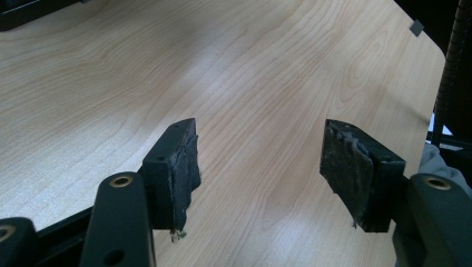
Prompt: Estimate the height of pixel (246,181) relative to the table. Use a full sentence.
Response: Relative to the table, the height of pixel (246,181) is 0.00m.

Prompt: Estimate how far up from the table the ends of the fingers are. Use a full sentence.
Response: To bring its tips level with the table, the hand must descend 0.08m.

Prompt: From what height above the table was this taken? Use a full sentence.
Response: The camera is 0.17m above the table.

